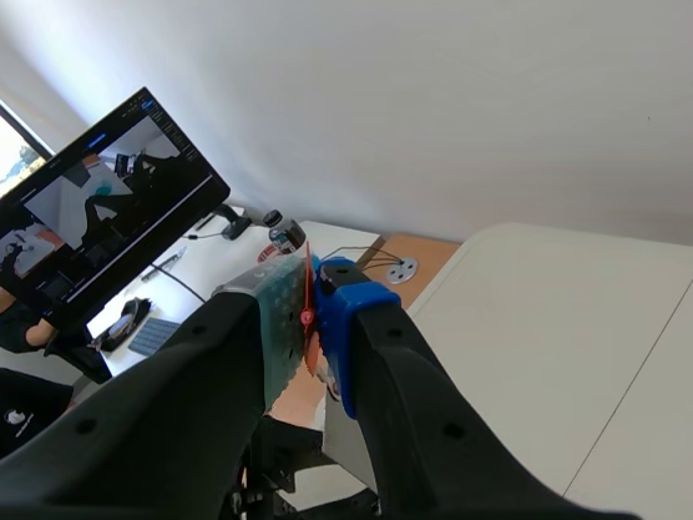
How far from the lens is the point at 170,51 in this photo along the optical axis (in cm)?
129.4

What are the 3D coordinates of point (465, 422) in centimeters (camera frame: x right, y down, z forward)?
(1.6, 2.2, 6.6)

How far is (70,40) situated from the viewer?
1782 millimetres

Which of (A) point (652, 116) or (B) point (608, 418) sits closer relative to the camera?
(B) point (608, 418)

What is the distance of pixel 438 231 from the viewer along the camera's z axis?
1.039m

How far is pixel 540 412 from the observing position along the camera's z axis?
421mm

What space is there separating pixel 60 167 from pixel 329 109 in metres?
0.741

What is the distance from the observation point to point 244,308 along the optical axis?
9.8cm

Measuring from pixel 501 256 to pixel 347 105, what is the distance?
1.614 feet

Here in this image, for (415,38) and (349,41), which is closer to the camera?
(415,38)

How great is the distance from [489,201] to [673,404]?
52.9 centimetres

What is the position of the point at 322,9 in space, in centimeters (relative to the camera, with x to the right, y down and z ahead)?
(-3.9, -40.6, 79.1)

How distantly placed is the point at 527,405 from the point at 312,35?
0.707 meters

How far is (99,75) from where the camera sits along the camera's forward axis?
1.863 metres

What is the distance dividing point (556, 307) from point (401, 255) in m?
0.606

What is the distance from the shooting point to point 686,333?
0.400 m

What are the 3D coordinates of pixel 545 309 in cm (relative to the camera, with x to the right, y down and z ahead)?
(20.5, 5.1, 49.6)

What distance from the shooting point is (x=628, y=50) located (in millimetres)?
508

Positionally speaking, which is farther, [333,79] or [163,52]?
[163,52]

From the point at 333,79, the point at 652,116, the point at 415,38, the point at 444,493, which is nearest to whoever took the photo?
the point at 444,493

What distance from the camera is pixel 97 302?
4.428 feet

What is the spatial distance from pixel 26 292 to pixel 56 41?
1165 mm

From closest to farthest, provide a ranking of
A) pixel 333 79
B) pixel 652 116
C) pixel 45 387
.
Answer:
pixel 652 116
pixel 333 79
pixel 45 387
